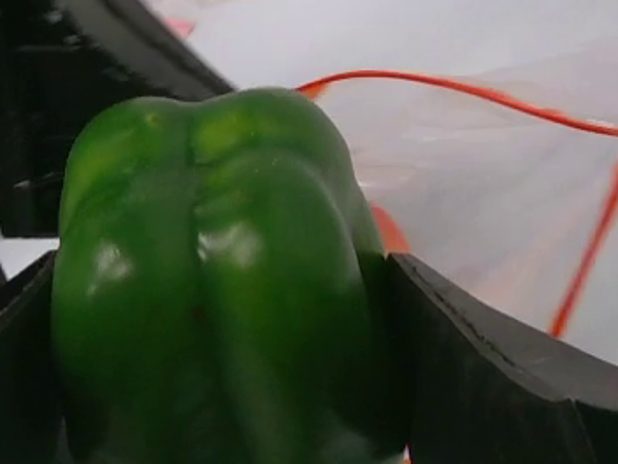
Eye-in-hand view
From the surface at [139, 53] to the pepper seen at [215, 306] it is 3.3 inches.
Measured in 3D, the distance from the surface at [415, 417] to the surface at [481, 183] is 12.1 inches.
The pepper seen at [215, 306] sits 4.4 inches from the camera.
The z-distance from the camera to the surface at [18, 331] is 4.2 inches.
From the camera's viewpoint, the closer of the surface at [192, 218] and the surface at [139, 53] is the surface at [192, 218].
